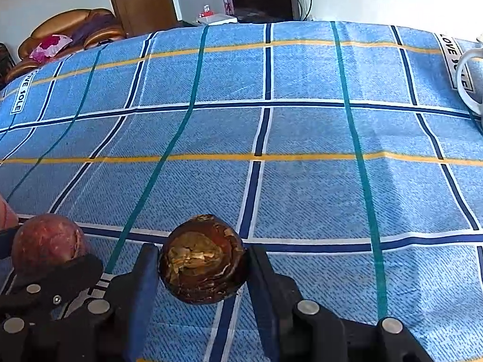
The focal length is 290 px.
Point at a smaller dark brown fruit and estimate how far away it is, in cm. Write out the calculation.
Pixel: (203, 263)
Edge pixels: (165, 286), (239, 239)
Size in pixels = √((239 − 165)² + (286 − 239)²) = 88 px
Physical size ≈ 3.5 cm
Depth = focal length × physical size ÷ size in pixels = 290 × 3.5 ÷ 88 = 11.5 cm
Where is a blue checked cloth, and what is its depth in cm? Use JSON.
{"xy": [336, 142], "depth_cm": 21.0}
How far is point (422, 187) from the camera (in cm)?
15.6
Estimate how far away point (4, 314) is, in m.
0.090
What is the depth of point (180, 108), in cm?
29.3
